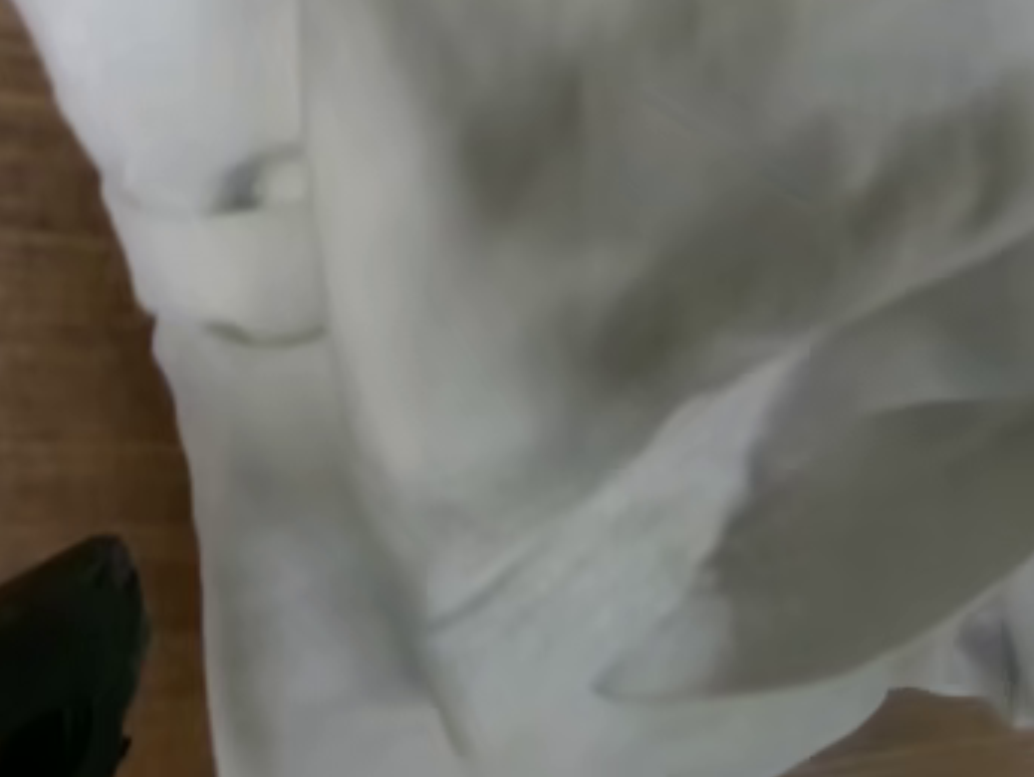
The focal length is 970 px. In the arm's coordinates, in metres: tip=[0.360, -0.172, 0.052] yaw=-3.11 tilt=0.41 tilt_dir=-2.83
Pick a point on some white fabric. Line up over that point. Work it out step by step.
White fabric: at (793, 228)
Where the gripper would land: (521, 441)
Gap right in the picture ≈ 0.038 m
Gap up in the picture ≈ 0.023 m
Picture right, in the arm's axes = (cos(yaw), sin(yaw)) = (cos(-3.11), sin(-3.11)) = (-1.000, -0.032)
Picture up, in the arm's axes = (-sin(yaw), cos(yaw)) = (0.032, -1.000)
Move = gap right × picture right + gap up × picture up = 0.038 × (-1.000, -0.032) + 0.023 × (0.032, -1.000) = (-0.037, -0.024) m
Target = tip + move = (0.360, -0.172) + (-0.037, -0.024) = (0.323, -0.196) m
Length of the move = √((-0.037)² + (-0.024)²) = 0.044 m
Lined up to begin with (within 0.02 m)? 0.044 ≥ 0.02, so no
